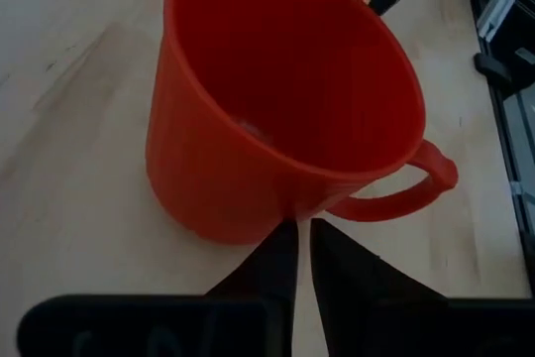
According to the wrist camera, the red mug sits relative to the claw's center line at 0.032m up.
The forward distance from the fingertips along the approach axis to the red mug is 0.063m.
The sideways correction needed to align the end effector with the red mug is 0.006m left.
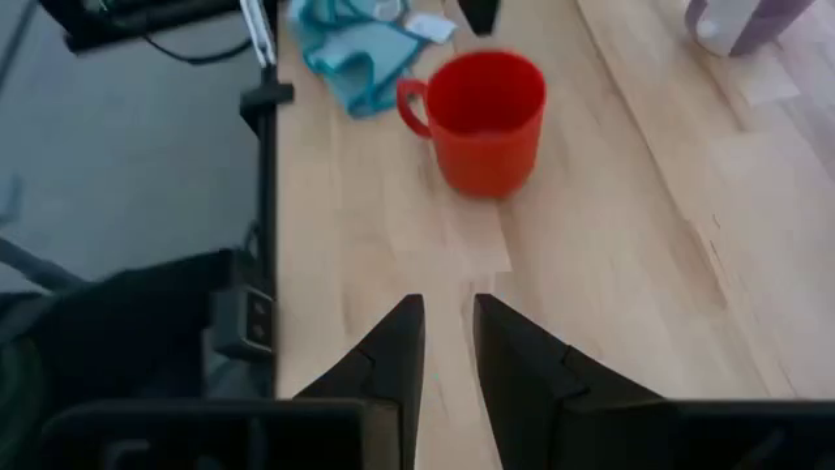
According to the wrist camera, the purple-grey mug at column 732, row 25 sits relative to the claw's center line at 0.099m up.
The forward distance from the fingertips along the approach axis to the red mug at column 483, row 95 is 0.265m.
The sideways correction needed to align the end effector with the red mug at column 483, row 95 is 0.045m right.
